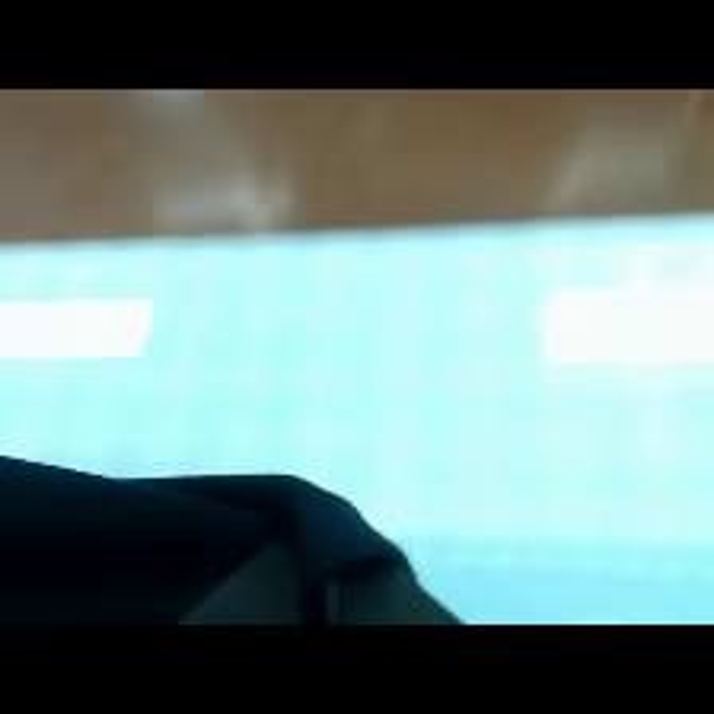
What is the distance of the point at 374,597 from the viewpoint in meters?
0.142
